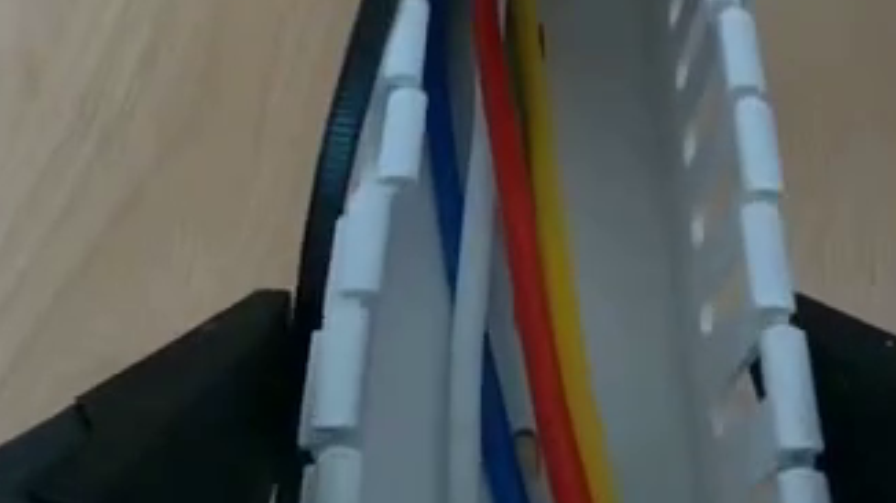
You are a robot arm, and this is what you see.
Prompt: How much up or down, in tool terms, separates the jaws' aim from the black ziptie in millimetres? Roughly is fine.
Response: 29 millimetres up in the tool frame.

